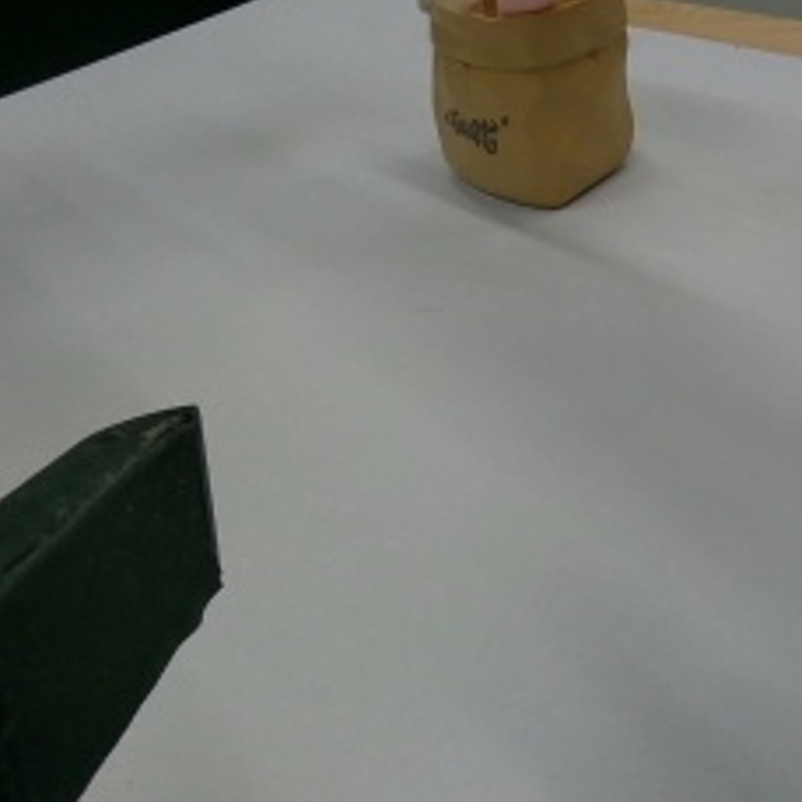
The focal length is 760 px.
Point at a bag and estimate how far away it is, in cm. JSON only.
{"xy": [534, 110], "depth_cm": 28.2}
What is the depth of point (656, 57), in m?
0.411
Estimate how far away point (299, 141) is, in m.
0.397
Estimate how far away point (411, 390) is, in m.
0.243
